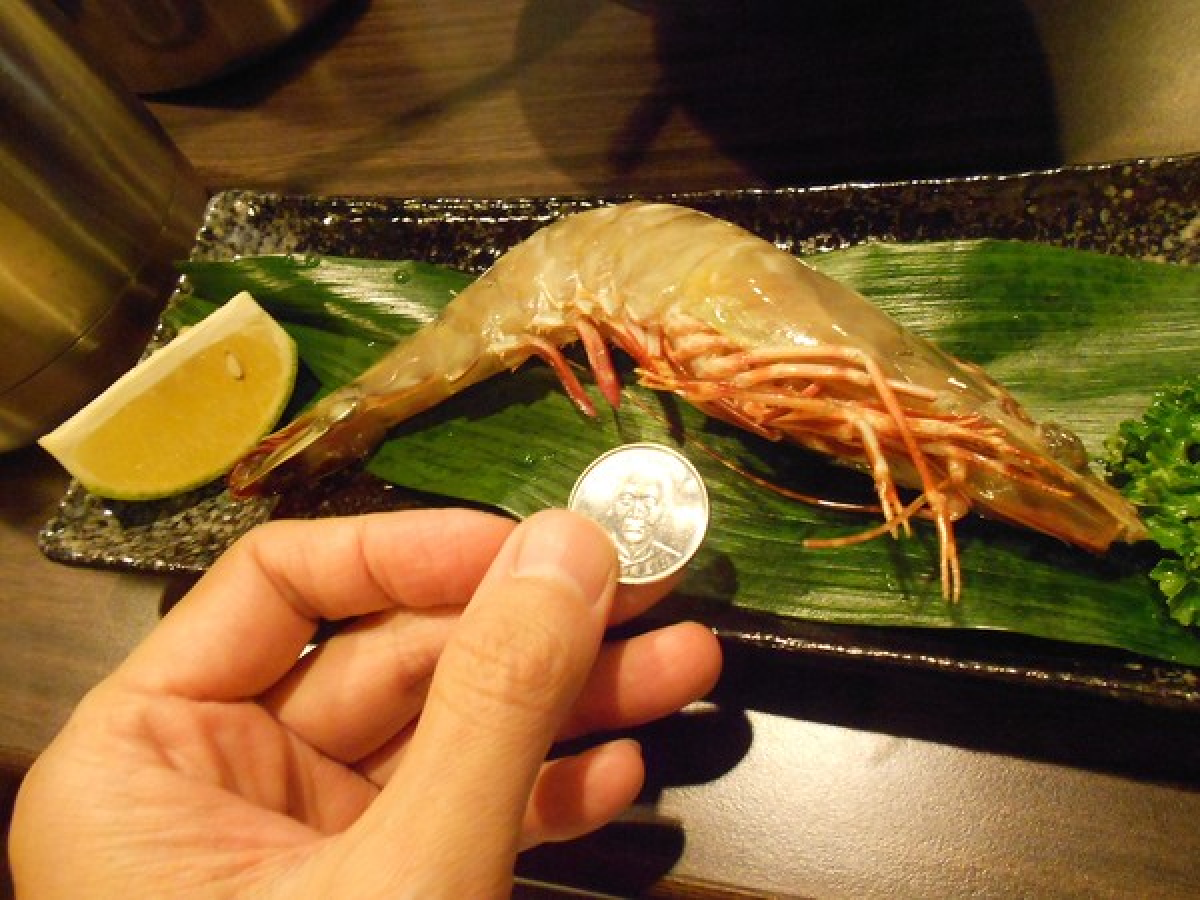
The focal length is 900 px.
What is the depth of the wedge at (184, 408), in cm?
22.6
